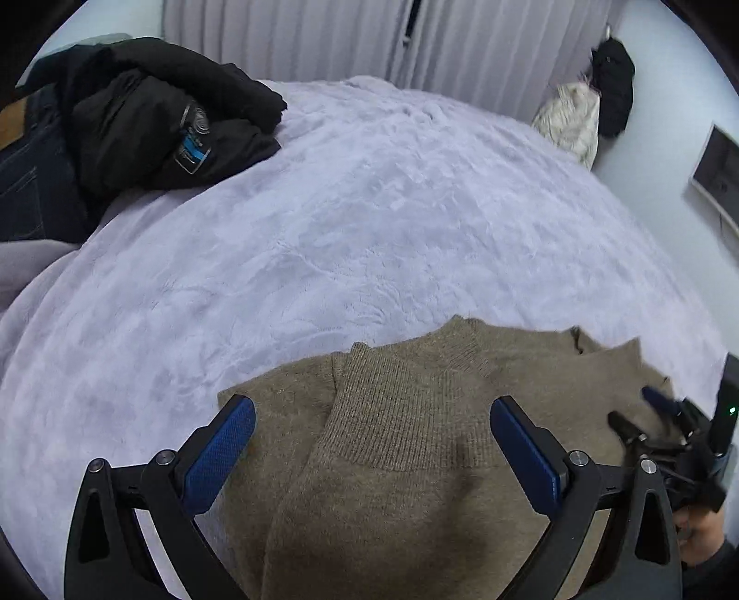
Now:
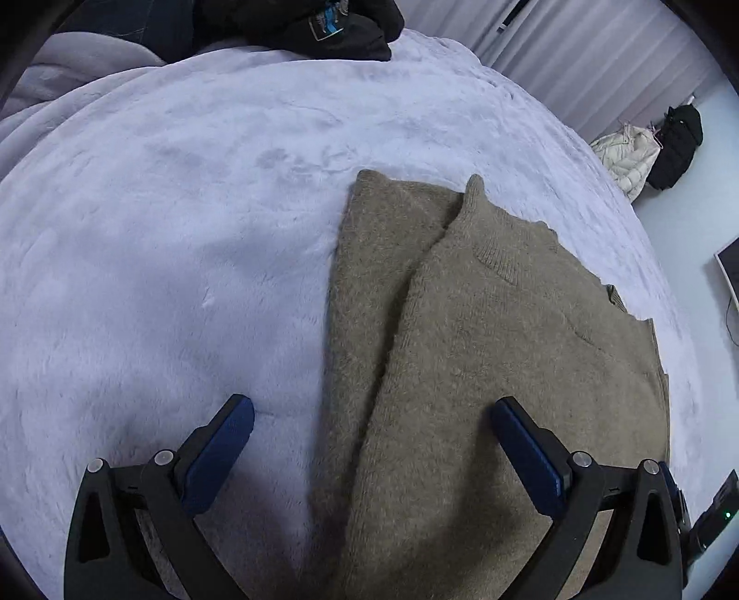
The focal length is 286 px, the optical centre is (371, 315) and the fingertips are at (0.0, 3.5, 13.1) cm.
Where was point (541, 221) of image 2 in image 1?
[455, 316]
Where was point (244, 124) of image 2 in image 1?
[133, 347]
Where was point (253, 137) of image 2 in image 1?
[142, 362]
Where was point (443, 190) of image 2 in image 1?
[311, 363]
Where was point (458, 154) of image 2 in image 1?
[344, 274]
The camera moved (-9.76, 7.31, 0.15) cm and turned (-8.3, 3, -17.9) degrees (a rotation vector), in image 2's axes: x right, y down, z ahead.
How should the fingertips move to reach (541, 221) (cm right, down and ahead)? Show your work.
Match in image 1: (455, 316)
Lens distortion: too large to triangulate
Depth by eye ~ 21.1 cm
Right of the camera ~ 15.0 cm
Down from the camera ~ -8.3 cm
From the fingertips = (right, down, depth) - fingertips = (15.0, -8.3, 21.1) - (0.0, 3.5, 13.1) = (15.0, -11.8, 8.0) cm
Is that point where the fingertips would close? no
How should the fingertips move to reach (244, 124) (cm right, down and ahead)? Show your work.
Match in image 1: (133, 347)
Lens distortion: too large to triangulate
Depth by eye ~ 15.1 cm
Right of the camera ~ -8.8 cm
Down from the camera ~ -13.3 cm
From the fingertips = (right, down, depth) - fingertips = (-8.8, -13.3, 15.1) - (0.0, 3.5, 13.1) = (-8.8, -16.8, 2.0) cm
Is that point where the fingertips would close? no
